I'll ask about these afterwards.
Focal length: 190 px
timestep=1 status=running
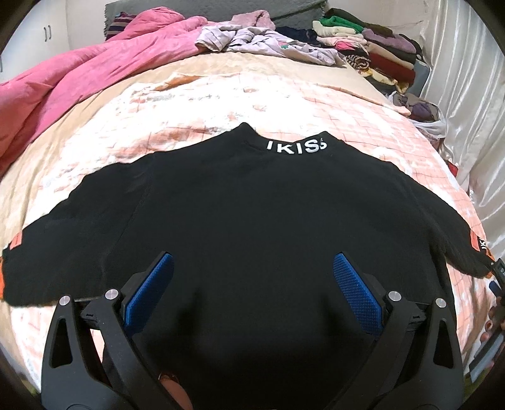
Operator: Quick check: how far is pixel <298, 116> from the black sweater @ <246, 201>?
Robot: 22.8 centimeters
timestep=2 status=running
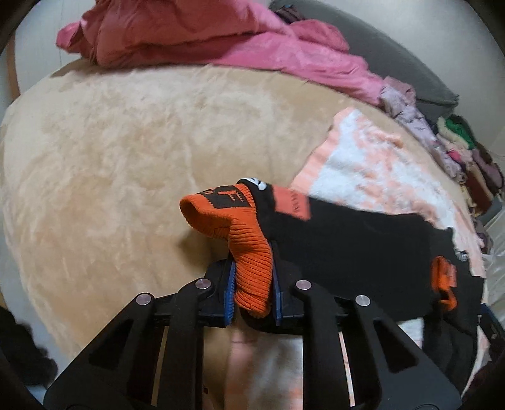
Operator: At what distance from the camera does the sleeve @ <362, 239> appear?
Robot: 18.1 centimeters
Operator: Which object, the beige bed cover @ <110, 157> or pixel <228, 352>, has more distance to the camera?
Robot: the beige bed cover @ <110, 157>
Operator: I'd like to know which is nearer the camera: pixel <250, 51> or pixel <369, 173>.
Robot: pixel <369, 173>
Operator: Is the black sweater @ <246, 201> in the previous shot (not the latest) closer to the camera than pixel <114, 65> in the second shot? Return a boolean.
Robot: true
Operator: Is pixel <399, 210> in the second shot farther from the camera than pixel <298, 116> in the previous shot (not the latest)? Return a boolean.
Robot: false
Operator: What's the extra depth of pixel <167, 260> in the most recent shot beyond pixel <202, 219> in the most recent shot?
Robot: 2.6 centimeters
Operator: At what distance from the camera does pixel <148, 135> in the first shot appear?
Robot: 24.0 centimeters
